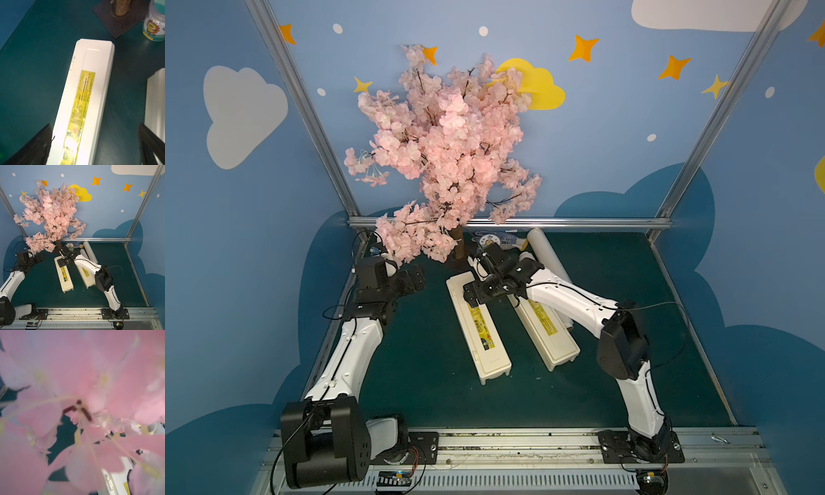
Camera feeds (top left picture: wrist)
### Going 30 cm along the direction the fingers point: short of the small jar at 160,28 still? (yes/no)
No.

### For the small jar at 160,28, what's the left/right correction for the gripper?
15.8 cm to the right.

